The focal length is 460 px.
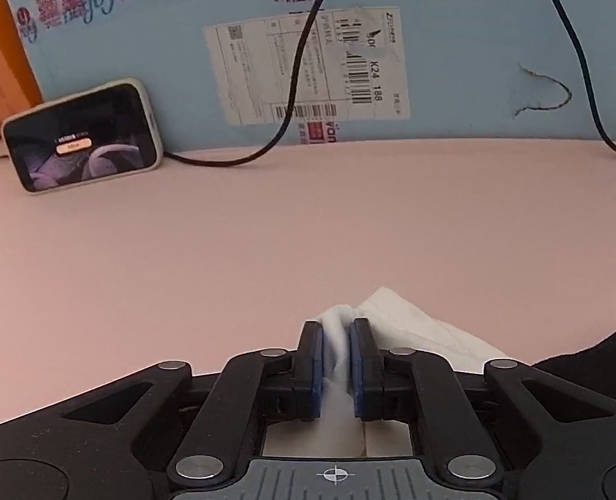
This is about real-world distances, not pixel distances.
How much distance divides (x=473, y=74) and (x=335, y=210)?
116 mm

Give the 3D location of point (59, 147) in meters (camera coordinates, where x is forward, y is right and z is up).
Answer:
(0.339, -0.207, 0.081)

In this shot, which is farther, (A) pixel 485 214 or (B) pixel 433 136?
(B) pixel 433 136

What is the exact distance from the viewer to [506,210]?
0.746ft

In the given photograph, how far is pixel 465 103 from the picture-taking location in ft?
0.86

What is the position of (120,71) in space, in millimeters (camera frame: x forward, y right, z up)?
(310, -143, 132)

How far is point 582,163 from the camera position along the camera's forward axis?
9.43 inches

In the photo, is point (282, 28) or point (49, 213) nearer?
point (282, 28)

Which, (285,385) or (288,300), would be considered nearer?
(285,385)

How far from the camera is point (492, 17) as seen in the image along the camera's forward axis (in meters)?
0.22

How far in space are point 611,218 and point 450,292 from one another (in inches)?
3.98

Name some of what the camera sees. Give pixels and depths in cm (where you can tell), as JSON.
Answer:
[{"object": "table", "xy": [273, 213], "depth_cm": 26.7}, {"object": "white garment", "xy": [397, 319]}, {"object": "phone", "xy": [83, 135], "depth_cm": 33.2}]

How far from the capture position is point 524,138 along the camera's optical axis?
0.27m

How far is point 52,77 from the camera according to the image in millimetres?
328

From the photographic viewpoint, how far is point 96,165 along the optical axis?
34.6 cm

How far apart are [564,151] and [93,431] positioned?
280mm

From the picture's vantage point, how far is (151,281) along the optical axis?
0.25m

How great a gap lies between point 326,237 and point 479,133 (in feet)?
0.41
